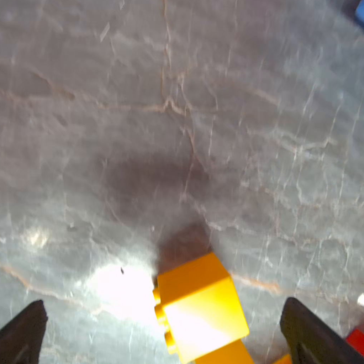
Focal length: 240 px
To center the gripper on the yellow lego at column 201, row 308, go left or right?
Right, judging by the image.
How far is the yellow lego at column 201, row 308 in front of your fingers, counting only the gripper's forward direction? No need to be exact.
2 centimetres ahead.
